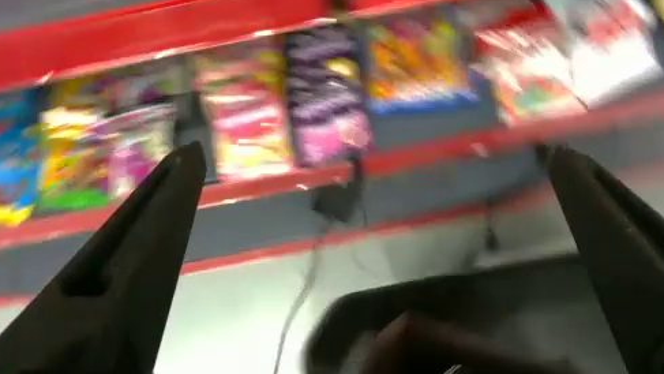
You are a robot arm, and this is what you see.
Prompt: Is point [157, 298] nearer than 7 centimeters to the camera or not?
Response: No.

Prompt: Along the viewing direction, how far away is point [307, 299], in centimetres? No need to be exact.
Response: 108 centimeters.

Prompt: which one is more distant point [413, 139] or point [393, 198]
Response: Point [393, 198].

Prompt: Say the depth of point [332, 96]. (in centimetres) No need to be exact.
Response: 70 centimeters.

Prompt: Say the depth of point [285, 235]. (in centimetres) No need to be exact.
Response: 106 centimeters.

